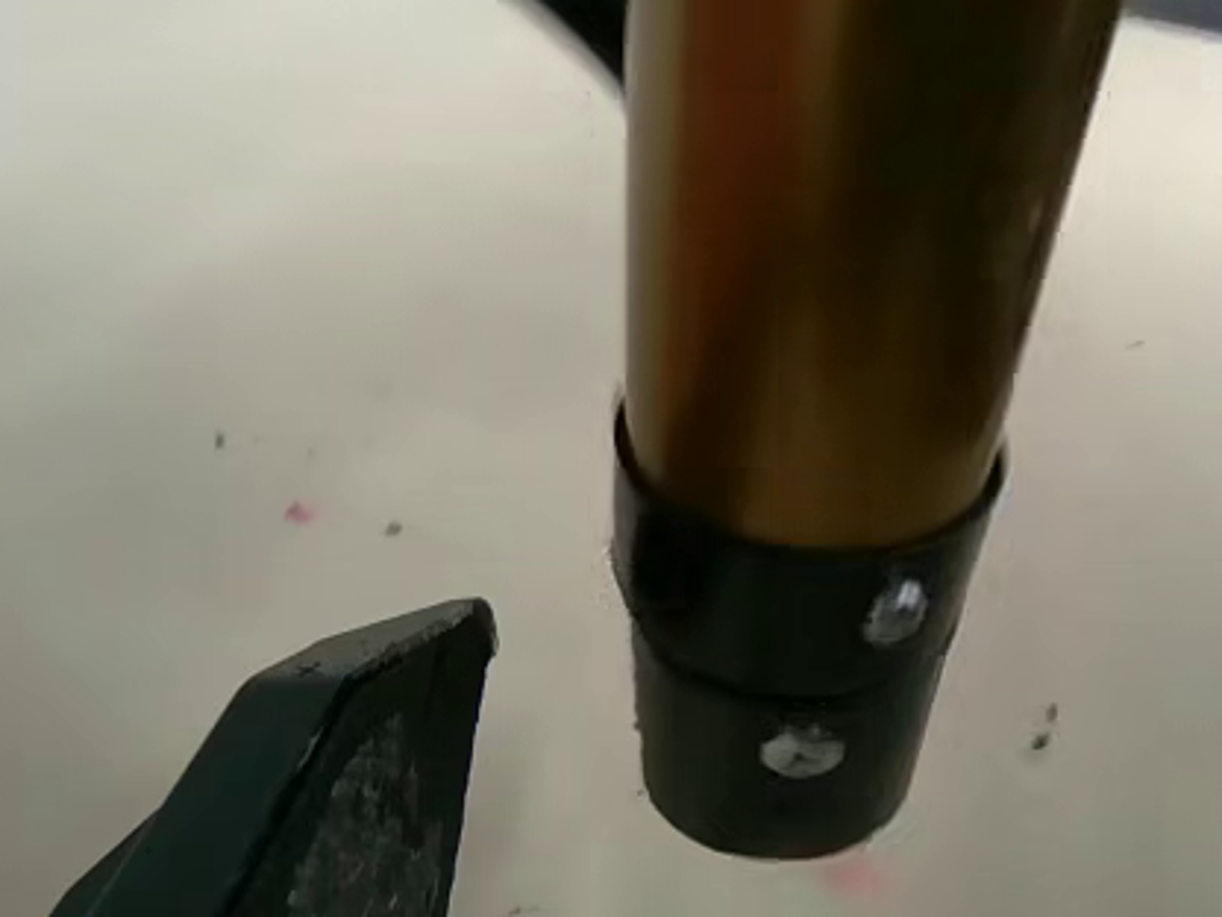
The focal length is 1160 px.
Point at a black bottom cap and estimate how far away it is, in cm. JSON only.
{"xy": [785, 709], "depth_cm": 9.0}
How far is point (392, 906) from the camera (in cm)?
7.7
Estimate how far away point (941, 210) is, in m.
0.066
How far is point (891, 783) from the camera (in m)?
0.102
